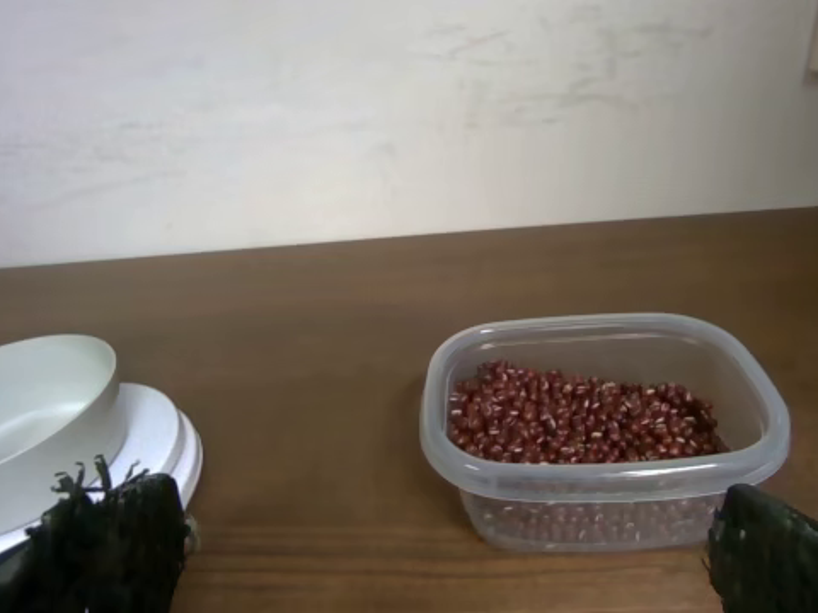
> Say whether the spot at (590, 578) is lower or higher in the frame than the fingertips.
Lower.
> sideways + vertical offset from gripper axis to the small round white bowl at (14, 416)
Left: 26.3 cm, then down: 12.4 cm.
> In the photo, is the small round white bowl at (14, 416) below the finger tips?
No.
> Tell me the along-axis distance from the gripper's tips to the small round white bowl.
19.5 cm.
